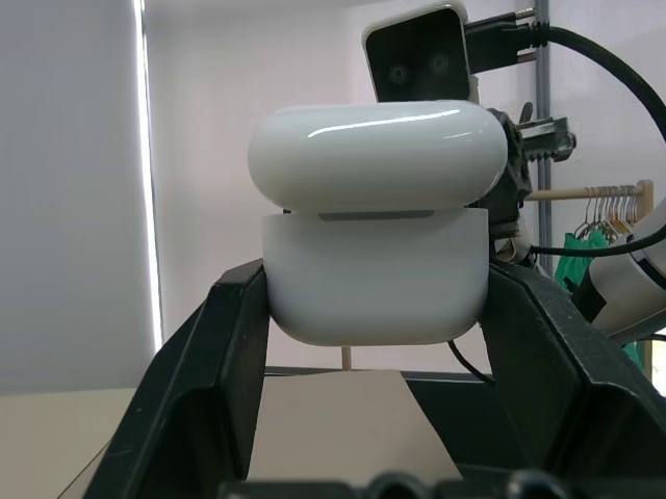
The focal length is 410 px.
How far is the spot at pixel (279,273) from where the picture was taken (cm)?
Answer:
8.9cm.
From this vantage point, how far off is the spot at pixel (631,478) (cm)?
Answer:
5.9cm.
Please tell me the depth of the spot at pixel (472,243) as seen from the camera. I need it in cm.
Answer:
8.6cm.
